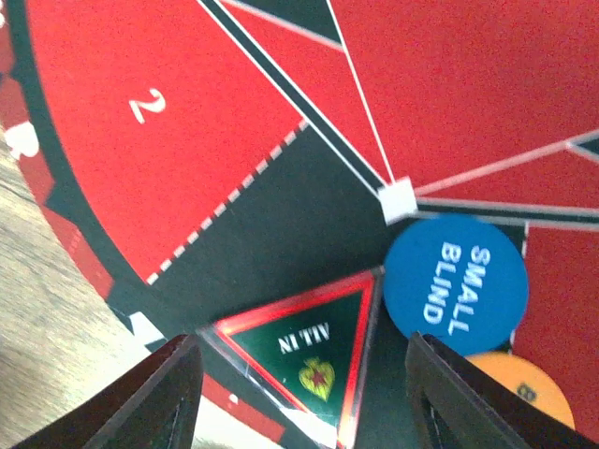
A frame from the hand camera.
Estimate how far from the lens the point at (547, 347) is. In centimetres, please.
=> 12.4 cm
The point at (42, 311) is how far from the camera, in centimetres?
=> 15.0 cm
How far is the point at (547, 347) away from the point at (317, 360), in centimetres?
=> 7.9 cm
What's the as-the-crow-flies distance from the point at (550, 180) to the point at (94, 19), in centimetres?
=> 18.9 cm
Estimate how far from the lens the point at (86, 309) is. In centimetres, please.
=> 14.8 cm
The point at (356, 204) — depth, in centimetres?
=> 13.4 cm
